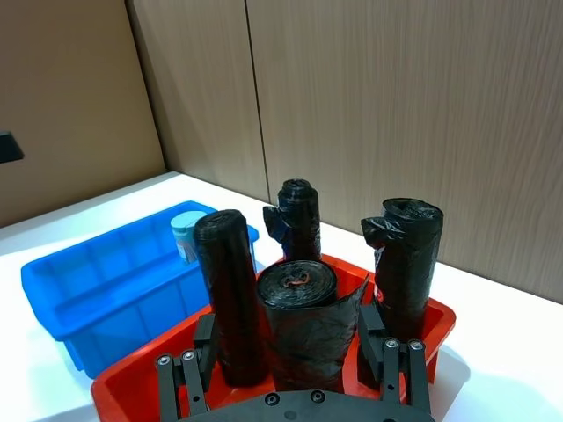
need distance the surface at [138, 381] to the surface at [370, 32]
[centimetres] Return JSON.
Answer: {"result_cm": 44.4}
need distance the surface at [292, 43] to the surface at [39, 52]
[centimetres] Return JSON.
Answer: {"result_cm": 54.3}
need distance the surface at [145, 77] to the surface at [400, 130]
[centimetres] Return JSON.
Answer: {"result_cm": 68.4}
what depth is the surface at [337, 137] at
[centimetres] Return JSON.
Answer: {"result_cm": 51.5}
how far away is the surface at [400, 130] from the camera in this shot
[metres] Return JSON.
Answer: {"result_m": 0.439}
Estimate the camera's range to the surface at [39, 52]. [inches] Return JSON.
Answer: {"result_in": 27.3}
